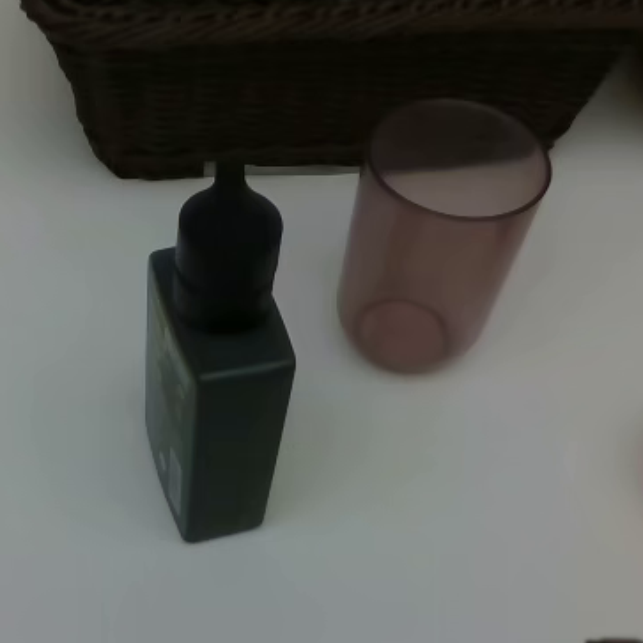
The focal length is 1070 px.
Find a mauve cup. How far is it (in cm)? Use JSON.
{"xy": [454, 181], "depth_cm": 41.4}
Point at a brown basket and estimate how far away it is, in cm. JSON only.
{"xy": [245, 75], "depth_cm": 46.8}
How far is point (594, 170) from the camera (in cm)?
55.4
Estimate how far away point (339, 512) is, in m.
0.424
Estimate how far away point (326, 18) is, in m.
0.437
